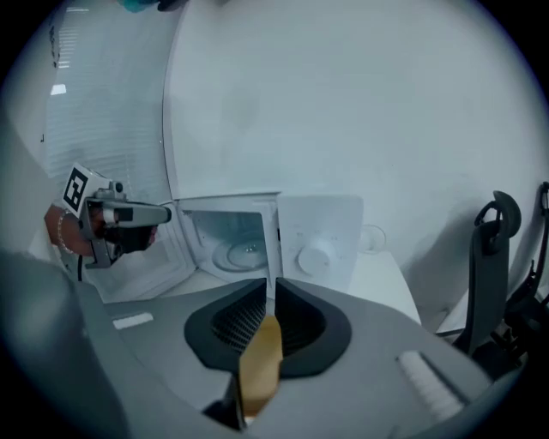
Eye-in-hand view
### I'd like the distance from the camera to the surface at (185,266). (in m) Number only.
0.357

### From the camera's point of view, is the surface at (214,237) more than 0.6 m away? Answer yes or no.
No

### Is the surface at (364,119) or is the surface at (175,126) the farther one from the camera?
surface at (175,126)

